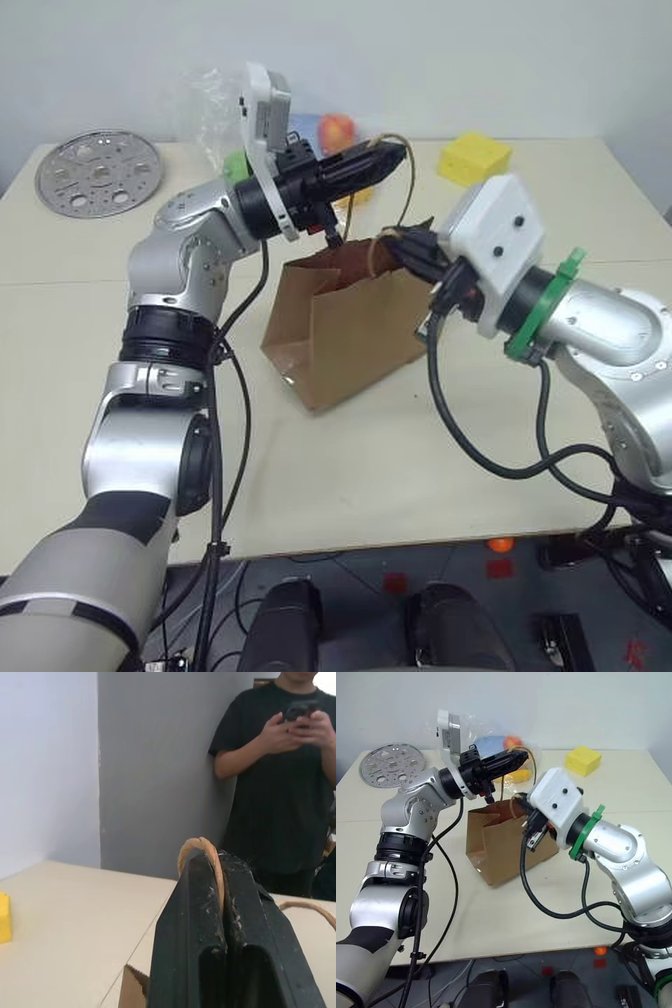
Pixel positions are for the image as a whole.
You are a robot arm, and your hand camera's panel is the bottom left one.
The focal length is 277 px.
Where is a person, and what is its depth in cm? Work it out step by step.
Position in the image: (285, 777)
Opposite edges: (209, 750), (332, 796)
Size in pixels = √((332 − 209)² + (796 − 750)²) = 131 px
Physical size ≈ 43.2 cm
Distance = focal length × physical size ÷ size in pixels = 277 × 43.2 ÷ 131 = 91.3 cm
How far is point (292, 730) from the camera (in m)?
0.716
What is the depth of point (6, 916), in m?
0.427
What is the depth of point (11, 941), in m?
0.439
